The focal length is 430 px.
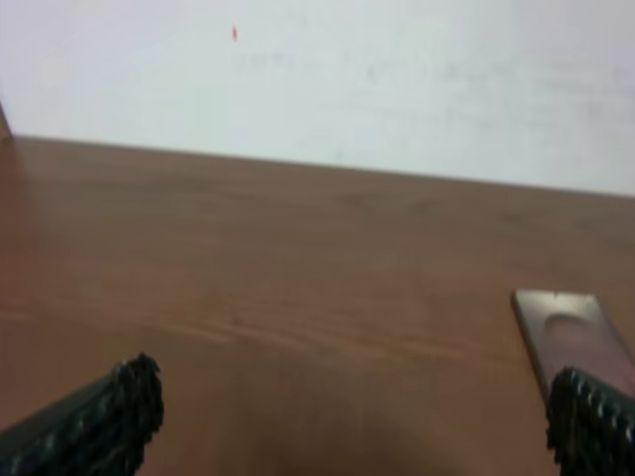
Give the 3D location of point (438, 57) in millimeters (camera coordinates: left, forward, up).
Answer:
(-148, 512, 221)

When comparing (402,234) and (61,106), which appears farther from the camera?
(61,106)

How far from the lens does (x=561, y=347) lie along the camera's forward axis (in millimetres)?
331

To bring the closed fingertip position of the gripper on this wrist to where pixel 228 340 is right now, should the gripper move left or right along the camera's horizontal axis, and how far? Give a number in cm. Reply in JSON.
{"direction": "left", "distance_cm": 7.5}

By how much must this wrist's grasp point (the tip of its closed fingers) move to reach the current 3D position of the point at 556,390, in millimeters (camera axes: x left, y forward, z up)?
(-44, -6, 1)

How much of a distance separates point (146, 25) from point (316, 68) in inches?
8.31

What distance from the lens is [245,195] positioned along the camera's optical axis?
0.543 metres

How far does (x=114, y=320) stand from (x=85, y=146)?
41.0 cm

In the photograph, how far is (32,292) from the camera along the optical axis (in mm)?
379

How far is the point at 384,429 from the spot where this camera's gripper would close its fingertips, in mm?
201

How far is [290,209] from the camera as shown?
517mm

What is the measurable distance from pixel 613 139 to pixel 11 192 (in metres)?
0.754

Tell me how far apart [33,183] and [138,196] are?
0.436 feet

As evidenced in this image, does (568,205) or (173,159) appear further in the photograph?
(173,159)

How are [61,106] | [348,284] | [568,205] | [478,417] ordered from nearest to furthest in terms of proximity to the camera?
1. [478,417]
2. [348,284]
3. [568,205]
4. [61,106]

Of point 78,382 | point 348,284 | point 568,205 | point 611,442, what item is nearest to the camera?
point 611,442

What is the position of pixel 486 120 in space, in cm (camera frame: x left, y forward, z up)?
(-22.2, 54.5, 15.4)

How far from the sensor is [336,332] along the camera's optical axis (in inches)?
13.61

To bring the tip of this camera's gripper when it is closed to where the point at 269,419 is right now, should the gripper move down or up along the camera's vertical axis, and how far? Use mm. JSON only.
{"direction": "down", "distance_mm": 83}

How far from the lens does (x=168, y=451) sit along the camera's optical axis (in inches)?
10.28

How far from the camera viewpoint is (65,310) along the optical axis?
36.3 cm

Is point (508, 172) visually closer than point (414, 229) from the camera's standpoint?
No

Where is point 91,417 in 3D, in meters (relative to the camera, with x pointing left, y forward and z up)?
(0.038, 0.077, -0.031)

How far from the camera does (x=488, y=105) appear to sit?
0.534 meters

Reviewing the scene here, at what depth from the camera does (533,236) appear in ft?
1.571

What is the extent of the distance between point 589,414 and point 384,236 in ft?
1.310

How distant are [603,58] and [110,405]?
61.1 centimetres
